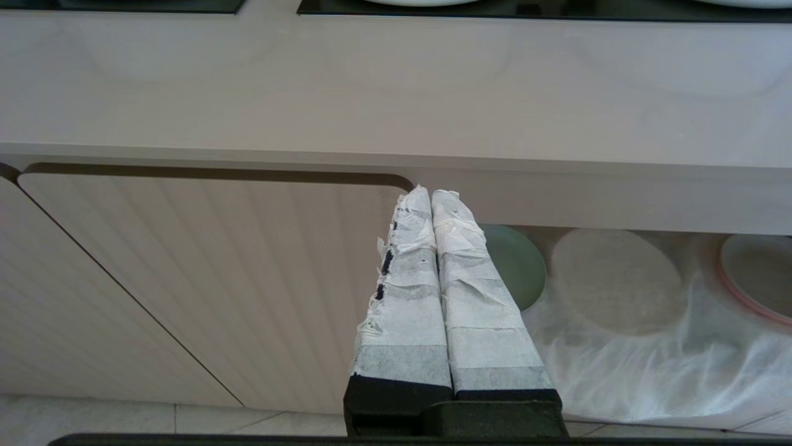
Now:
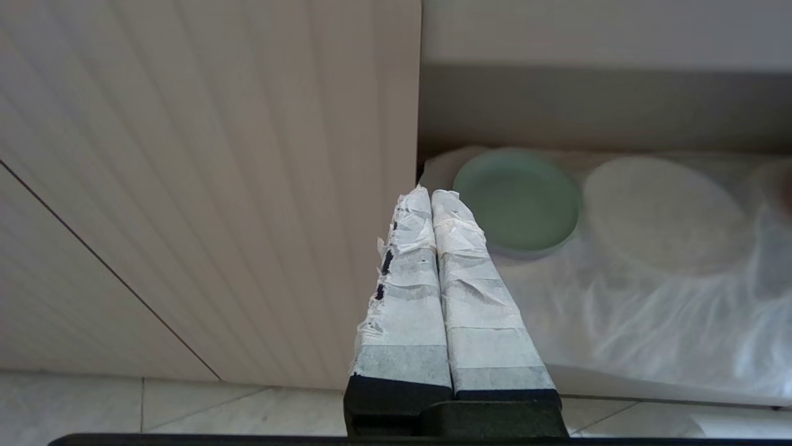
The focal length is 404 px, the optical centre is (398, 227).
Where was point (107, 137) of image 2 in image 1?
[186, 259]
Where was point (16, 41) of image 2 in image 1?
[137, 212]
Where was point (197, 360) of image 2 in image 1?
[227, 393]
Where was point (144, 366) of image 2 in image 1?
[179, 396]
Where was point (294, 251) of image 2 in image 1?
[317, 325]
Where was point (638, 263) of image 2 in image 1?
[592, 323]
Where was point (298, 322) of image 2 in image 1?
[316, 368]
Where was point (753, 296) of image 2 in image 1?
[682, 350]
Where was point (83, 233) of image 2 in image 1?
[152, 310]
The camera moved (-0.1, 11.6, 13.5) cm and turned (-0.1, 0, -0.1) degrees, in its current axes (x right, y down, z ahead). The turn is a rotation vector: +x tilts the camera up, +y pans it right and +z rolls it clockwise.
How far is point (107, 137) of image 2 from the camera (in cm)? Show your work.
Match in image 1: (186, 259)
Lens distortion: small
With the camera's turn undone = (186, 259) rotated by (0.1, 0, 0.1) degrees = (186, 258)
Parallax in y = 258 - 137 = 121 px
Pixels from centre = 258 - 227 = 31 px
Depth = (focal length × move down - pixels from centre × move ahead) / parallax = (404 × 11.6 - 31 × 13.5) / 121 = (4686.4 - 418.5) / 121 = 4267.9 / 121 = 35.3 cm
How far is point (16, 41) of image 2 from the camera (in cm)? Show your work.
Match in image 1: (137, 212)
Lens distortion: small
With the camera's turn undone = (137, 212) rotated by (0.1, 0, 0.1) degrees = (137, 211)
Parallax in y = 211 - 41 = 170 px
Pixels from centre = 211 - 227 = -16 px
Depth = (focal length × move down - pixels from centre × move ahead) / parallax = (404 × 11.6 - (-16) × 13.5) / 170 = (4686.4 - (-216)) / 170 = 4902.4 / 170 = 28.8 cm
